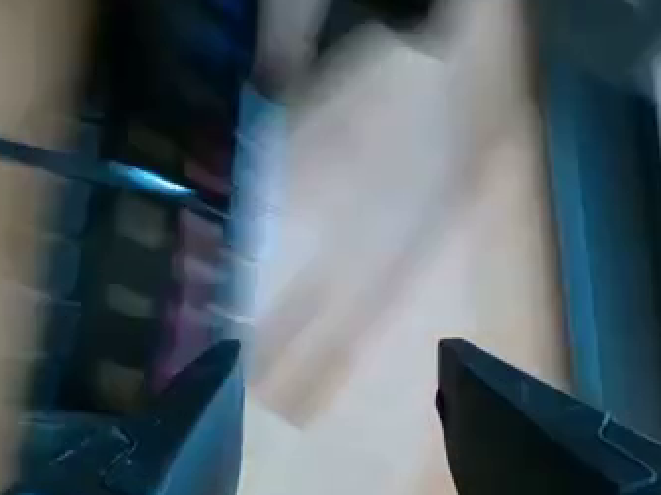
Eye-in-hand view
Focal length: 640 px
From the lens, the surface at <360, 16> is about 0.161 m away.
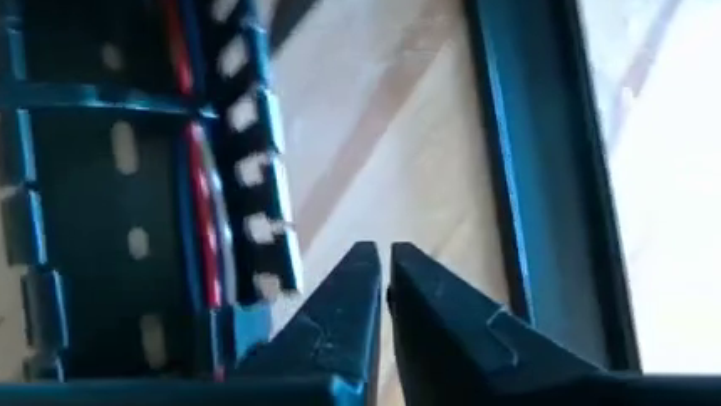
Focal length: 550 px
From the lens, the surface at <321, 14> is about 0.171 m away.
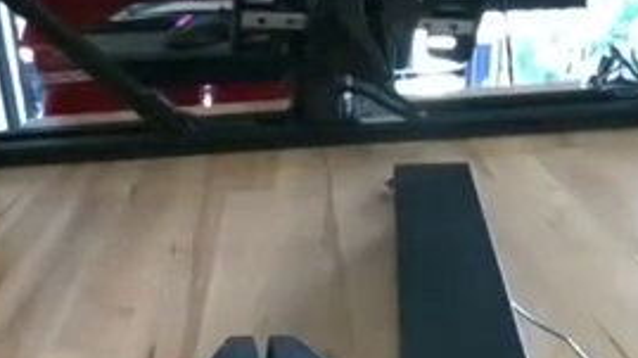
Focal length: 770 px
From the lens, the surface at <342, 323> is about 0.442 m away.
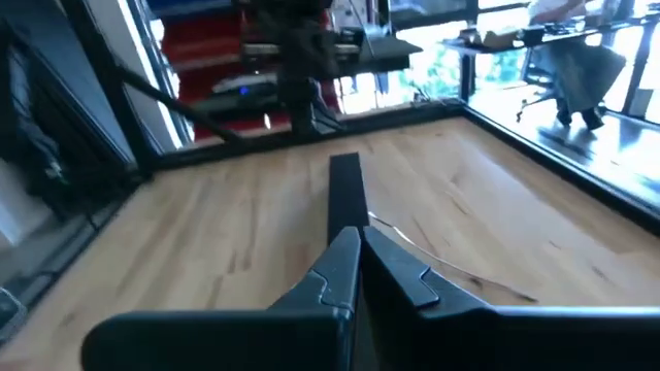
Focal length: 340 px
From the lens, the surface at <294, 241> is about 0.447 m away.
